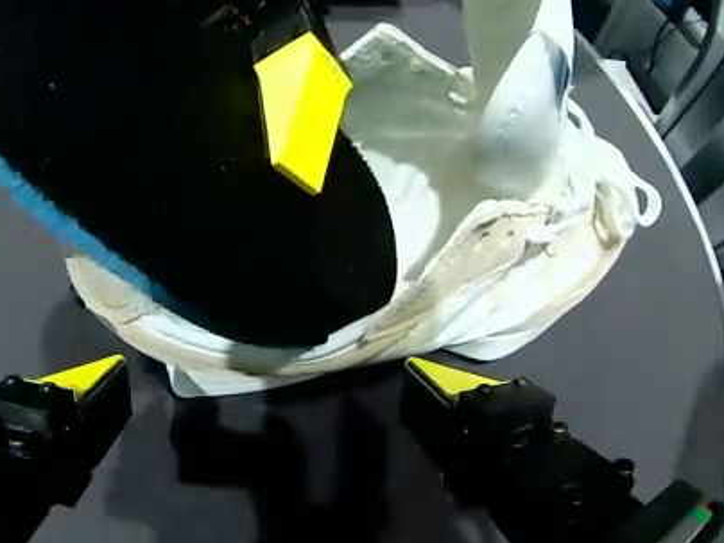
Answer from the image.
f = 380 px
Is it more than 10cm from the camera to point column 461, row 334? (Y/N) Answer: Y.
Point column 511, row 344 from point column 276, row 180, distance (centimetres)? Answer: About 14.8cm.
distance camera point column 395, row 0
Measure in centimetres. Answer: About 30.1cm.
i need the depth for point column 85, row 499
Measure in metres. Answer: About 0.133m.
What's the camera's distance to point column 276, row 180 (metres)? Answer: About 0.087m.
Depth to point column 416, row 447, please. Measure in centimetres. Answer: About 17.4cm.
